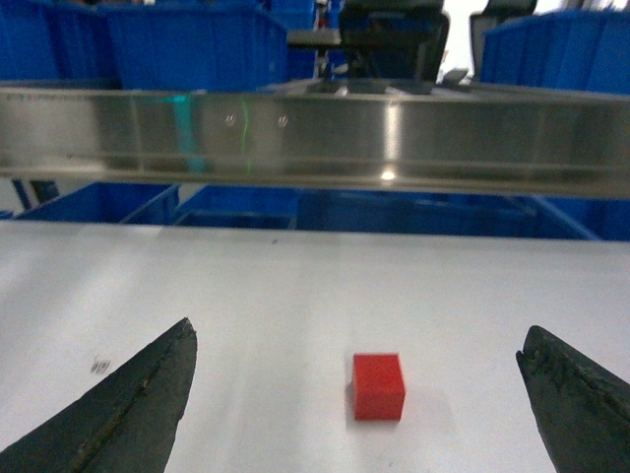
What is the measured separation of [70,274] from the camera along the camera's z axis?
17.53 inches

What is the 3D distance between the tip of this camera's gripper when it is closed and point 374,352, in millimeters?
263

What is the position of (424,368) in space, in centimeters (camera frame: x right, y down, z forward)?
(8.4, 10.4, 33.8)

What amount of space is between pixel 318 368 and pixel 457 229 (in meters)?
0.536

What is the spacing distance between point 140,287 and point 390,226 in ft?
1.587

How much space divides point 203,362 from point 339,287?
160 millimetres

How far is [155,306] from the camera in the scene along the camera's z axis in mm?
400

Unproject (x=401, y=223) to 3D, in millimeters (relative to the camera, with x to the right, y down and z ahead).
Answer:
(147, -45, 773)

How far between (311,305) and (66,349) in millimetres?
227

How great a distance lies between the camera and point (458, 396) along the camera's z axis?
312mm

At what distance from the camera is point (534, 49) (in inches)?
34.62

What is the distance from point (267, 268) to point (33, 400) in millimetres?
239

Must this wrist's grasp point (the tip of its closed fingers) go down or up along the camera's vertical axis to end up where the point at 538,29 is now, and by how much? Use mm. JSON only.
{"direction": "up", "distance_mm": 498}

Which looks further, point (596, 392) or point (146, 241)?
point (146, 241)

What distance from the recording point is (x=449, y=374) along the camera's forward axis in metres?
0.331

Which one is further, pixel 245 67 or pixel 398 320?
pixel 245 67

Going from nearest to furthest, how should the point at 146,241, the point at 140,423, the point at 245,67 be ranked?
1. the point at 140,423
2. the point at 146,241
3. the point at 245,67

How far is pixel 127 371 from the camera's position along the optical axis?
0.252 ft

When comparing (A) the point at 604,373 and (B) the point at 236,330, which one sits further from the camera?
(B) the point at 236,330

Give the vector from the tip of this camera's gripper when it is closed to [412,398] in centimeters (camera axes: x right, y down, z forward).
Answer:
(5.9, 9.6, 20.9)

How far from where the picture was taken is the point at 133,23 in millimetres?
819

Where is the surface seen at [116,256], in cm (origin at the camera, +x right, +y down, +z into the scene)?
(-25.2, 1.3, 47.4)

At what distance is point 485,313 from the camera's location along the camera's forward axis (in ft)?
1.314

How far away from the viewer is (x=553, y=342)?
8.9 centimetres

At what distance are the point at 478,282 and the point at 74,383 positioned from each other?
404 mm

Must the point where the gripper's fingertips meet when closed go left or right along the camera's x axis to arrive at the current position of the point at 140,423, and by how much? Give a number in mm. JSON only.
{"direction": "left", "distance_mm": 44}

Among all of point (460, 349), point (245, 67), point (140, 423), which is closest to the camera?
point (140, 423)
